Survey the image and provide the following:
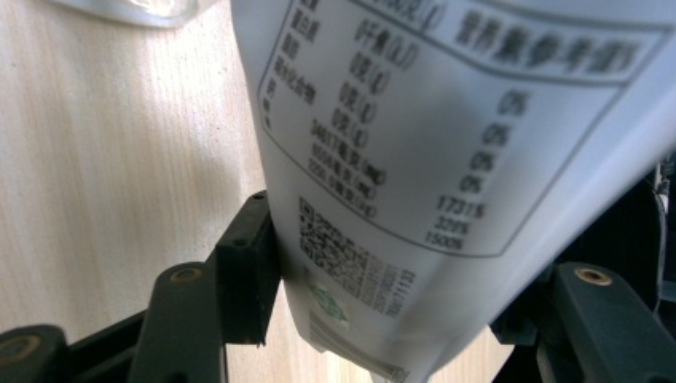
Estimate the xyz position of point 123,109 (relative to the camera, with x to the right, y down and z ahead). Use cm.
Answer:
(-8.3, -3.2, 13.4)

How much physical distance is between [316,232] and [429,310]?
25 mm

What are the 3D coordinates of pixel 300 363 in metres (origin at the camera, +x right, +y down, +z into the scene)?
(-0.022, 0.102, 0.205)

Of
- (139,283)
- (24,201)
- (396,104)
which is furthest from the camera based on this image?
(139,283)

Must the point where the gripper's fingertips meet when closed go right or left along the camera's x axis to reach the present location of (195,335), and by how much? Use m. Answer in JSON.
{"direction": "left", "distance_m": 0.031}

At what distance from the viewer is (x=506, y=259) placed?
0.052m

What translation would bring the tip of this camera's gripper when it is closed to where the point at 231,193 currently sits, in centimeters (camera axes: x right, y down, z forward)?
(-6.0, -0.5, 5.7)

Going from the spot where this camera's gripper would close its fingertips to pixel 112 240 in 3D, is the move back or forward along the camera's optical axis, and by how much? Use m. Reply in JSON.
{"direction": "forward", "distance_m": 0.022}

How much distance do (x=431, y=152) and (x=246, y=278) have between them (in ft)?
0.155

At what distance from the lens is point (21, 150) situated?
114 millimetres

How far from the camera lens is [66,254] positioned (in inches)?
4.88

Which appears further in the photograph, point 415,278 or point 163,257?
point 163,257

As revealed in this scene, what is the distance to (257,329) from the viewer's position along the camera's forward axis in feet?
0.243

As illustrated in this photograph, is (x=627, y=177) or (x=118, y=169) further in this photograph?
(x=118, y=169)

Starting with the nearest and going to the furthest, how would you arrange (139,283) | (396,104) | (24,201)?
(396,104) → (24,201) → (139,283)

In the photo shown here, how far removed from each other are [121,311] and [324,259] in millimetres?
115

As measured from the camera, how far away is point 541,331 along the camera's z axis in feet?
0.238

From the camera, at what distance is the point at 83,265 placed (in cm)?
12.8

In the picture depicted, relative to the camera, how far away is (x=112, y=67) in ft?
0.429

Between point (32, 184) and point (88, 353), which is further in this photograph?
point (32, 184)

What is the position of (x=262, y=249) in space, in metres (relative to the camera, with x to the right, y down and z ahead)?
(-0.016, 0.013, 0.075)

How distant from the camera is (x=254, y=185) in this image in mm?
177

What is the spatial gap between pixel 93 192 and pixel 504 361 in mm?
522

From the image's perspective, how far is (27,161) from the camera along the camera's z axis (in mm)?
115

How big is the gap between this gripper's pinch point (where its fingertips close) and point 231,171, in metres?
0.083

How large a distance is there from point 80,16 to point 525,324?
0.169 metres

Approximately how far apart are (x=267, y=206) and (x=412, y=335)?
4.6cm
